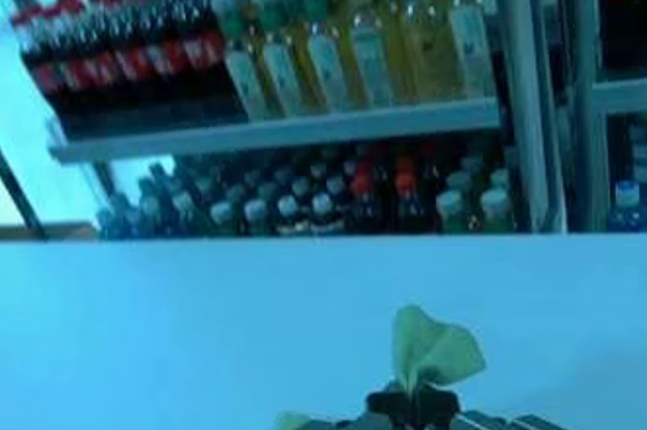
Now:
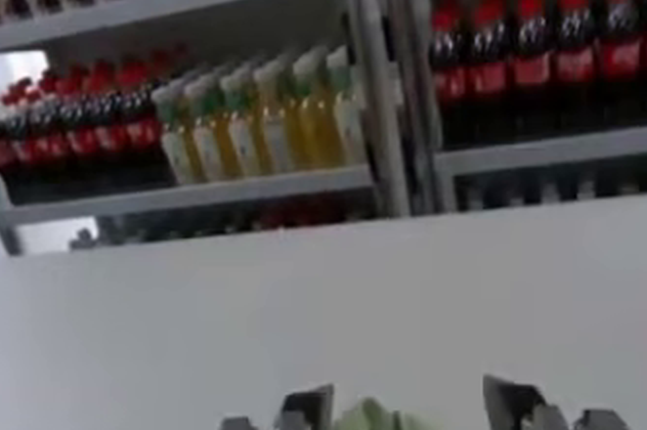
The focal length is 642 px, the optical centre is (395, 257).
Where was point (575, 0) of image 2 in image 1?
out of view
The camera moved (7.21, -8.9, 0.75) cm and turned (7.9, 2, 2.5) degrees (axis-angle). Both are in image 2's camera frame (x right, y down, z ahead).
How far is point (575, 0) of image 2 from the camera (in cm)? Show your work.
Match in image 1: out of view, so can't triangulate
Depth by eye ≈ 102.4 cm
